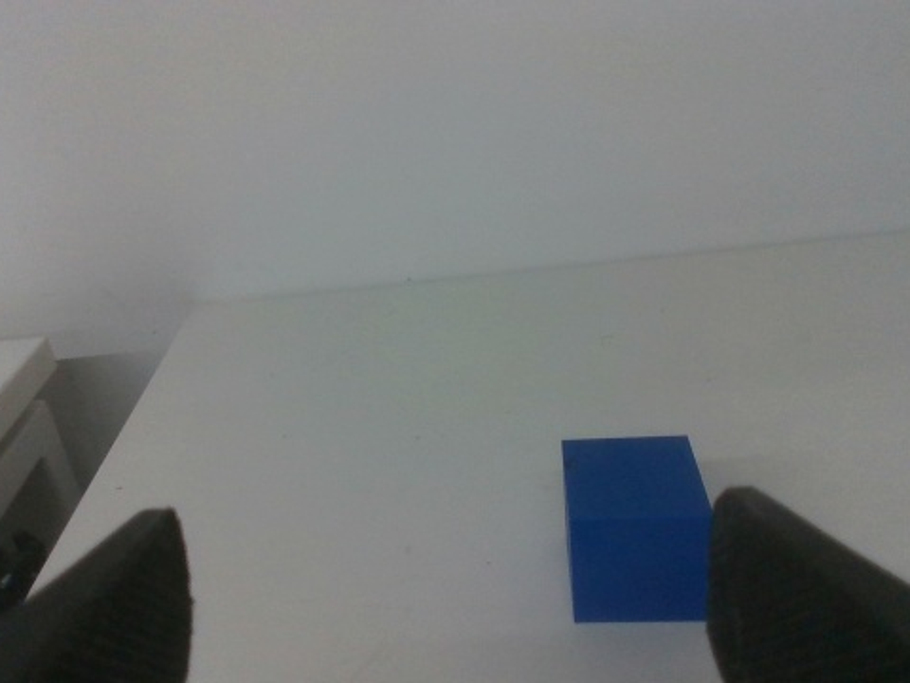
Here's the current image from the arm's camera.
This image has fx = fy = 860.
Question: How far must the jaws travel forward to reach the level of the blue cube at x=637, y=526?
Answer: 0.158 m

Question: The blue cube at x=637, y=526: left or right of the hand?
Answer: Right

